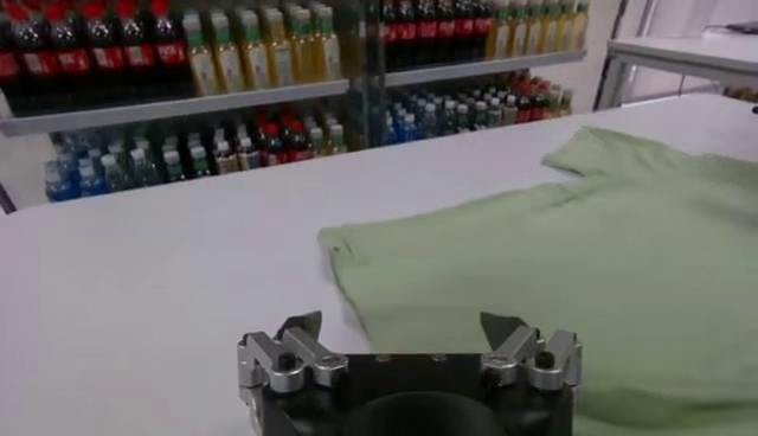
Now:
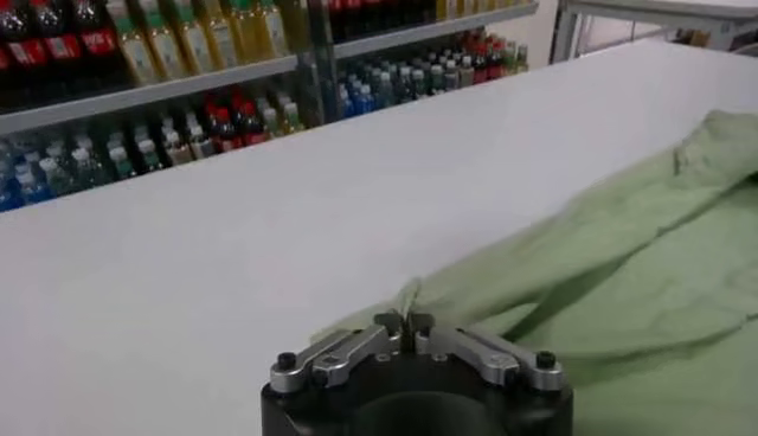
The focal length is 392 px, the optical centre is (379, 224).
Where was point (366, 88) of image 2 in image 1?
[410, 117]
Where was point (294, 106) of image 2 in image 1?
[340, 127]
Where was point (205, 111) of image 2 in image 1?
[255, 125]
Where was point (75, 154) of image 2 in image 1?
[133, 153]
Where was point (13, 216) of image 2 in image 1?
[90, 202]
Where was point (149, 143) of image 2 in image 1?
[201, 150]
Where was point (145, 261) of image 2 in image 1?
[208, 256]
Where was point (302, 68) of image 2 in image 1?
[353, 92]
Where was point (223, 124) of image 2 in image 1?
[271, 139]
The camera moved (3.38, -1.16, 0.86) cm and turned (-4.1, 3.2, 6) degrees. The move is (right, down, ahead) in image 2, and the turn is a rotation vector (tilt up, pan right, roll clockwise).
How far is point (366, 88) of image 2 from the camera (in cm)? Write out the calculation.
In image 1: (410, 117)
Lens distortion: small
Corrected for the turn = (410, 117) rotated by (4.1, -3.2, -6) degrees = (375, 85)
Shift in x = 375 − 366 = 9 px, too small to triangulate
Depth ≈ 133.1 cm
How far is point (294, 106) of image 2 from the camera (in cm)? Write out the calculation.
In image 1: (340, 127)
Lens distortion: small
Corrected for the turn = (340, 127) rotated by (4.1, -3.2, -6) degrees = (305, 102)
Shift in x = 305 − 294 = 11 px
Pixels from centre = 305 − 379 = -74 px
Depth = (focal length × move right − pixels from centre × move ahead) / shift = (392 × 3.38 − (-74) × 0.86) / 11 = (1324.96 − (-63.64)) / 11 = 1388.6 / 11 = 126.2 cm
